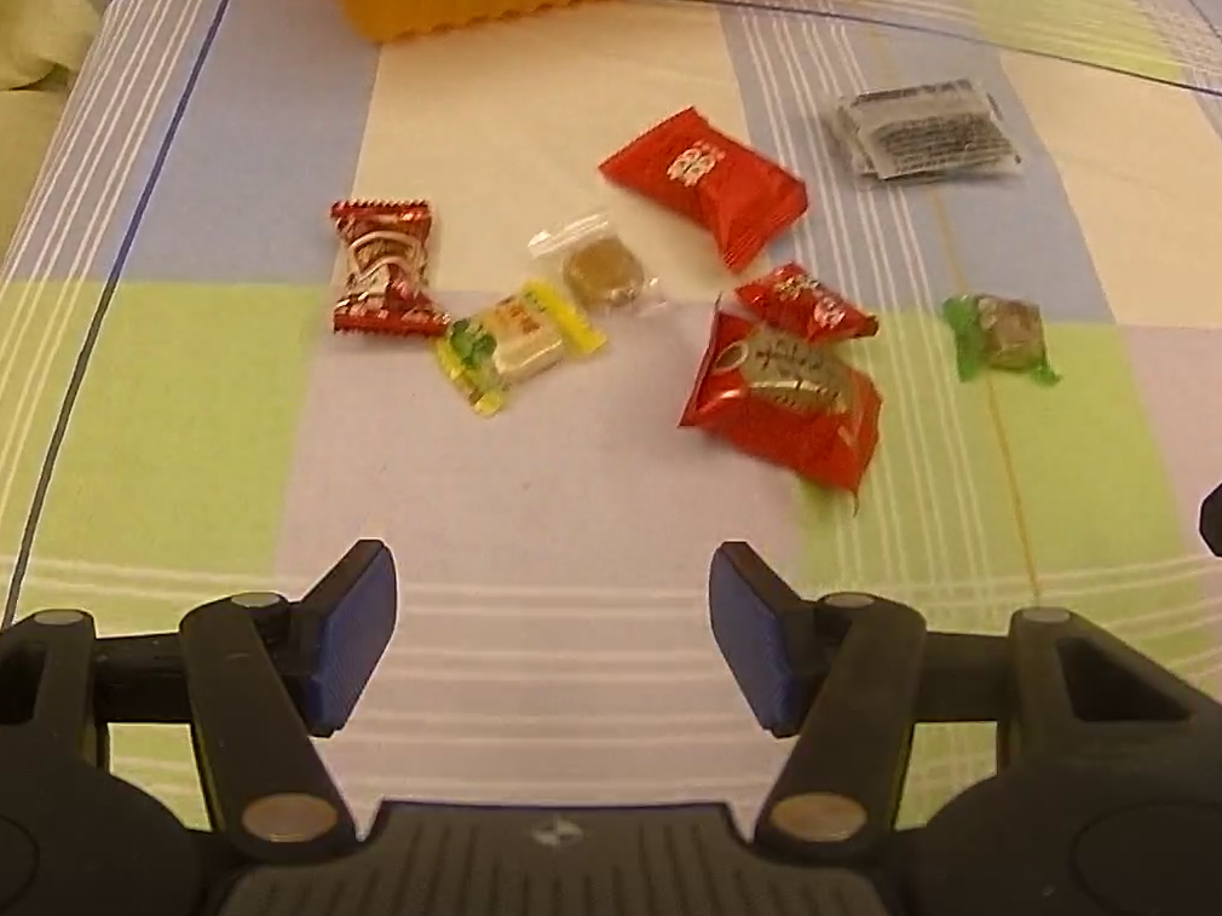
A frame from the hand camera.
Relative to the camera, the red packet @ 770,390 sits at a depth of 24.2 cm.
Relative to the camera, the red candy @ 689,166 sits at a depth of 30.1 cm.
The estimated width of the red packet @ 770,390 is 3.5 cm.
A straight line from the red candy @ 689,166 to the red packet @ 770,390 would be 9.4 cm long.
